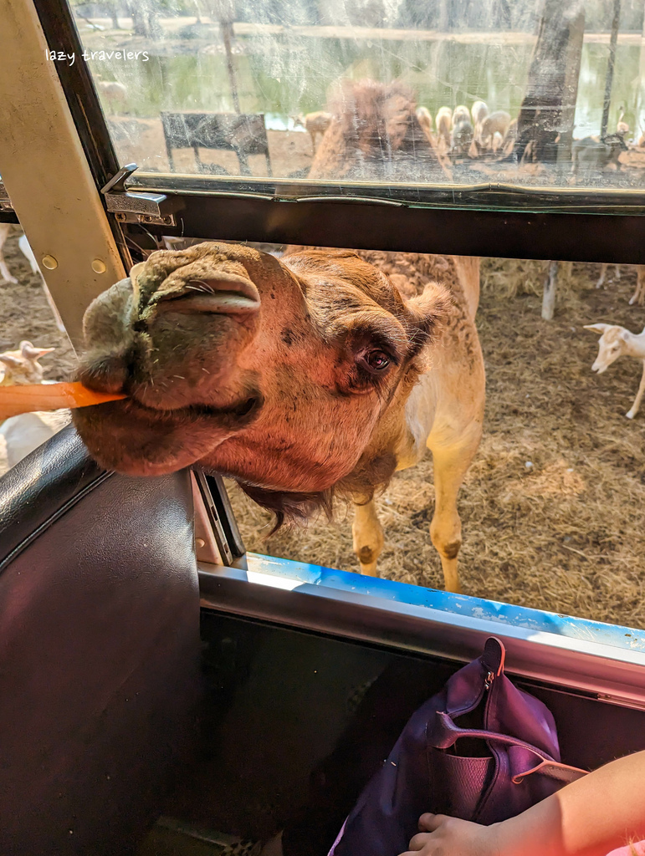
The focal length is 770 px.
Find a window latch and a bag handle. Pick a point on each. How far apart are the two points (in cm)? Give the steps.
Window latch: at (138, 202), depth ≈ 72.7 cm
Bag handle: at (543, 767), depth ≈ 69.5 cm
Gap across the image ≈ 64.2 cm
Depth gap = 72.7 - 69.5 = 3.2 cm
Total distance = √(gap across the image² + depth gap²) = √(64.2² + 3.2²) = 64.3 cm
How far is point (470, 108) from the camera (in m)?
0.690
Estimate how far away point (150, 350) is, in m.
0.504
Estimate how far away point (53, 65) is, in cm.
68.2
